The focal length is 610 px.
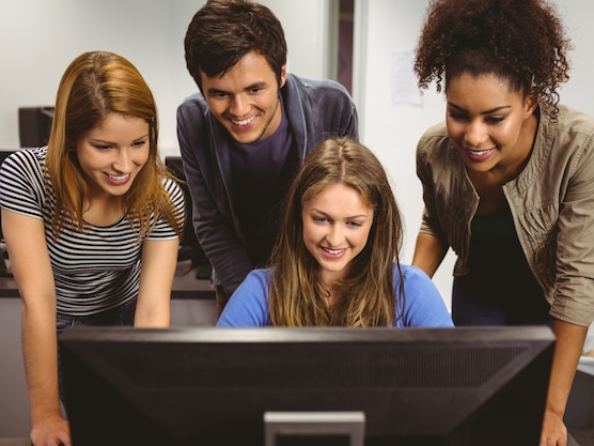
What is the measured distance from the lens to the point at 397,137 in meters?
3.39

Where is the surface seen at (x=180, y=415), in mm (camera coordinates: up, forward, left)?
(-190, 603, 116)

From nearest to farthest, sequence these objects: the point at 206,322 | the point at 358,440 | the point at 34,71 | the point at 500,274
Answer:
1. the point at 358,440
2. the point at 500,274
3. the point at 206,322
4. the point at 34,71

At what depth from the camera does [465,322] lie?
157cm

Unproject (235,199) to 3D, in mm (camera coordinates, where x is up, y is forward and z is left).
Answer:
(61, 1568, 158)

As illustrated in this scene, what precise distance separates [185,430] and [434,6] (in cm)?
101

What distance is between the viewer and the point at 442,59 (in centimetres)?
118

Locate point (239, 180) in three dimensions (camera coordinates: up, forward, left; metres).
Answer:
(0.11, 1.54, 0.14)

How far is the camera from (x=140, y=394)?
0.60 meters

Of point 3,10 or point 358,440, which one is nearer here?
point 358,440

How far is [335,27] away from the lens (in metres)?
3.69

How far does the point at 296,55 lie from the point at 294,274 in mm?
2636

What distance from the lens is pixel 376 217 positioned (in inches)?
50.3

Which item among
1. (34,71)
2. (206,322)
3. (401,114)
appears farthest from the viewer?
(34,71)

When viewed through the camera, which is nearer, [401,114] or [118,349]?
[118,349]

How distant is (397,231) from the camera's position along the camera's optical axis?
51.3 inches

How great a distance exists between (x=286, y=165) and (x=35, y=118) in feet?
8.44

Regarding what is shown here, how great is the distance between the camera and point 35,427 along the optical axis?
1.04 metres

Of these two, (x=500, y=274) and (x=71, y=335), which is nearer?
(x=71, y=335)

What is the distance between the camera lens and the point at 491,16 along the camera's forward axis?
1125 mm

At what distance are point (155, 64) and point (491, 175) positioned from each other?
3353 millimetres

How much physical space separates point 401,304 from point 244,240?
52 centimetres

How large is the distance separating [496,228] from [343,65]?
8.52 ft
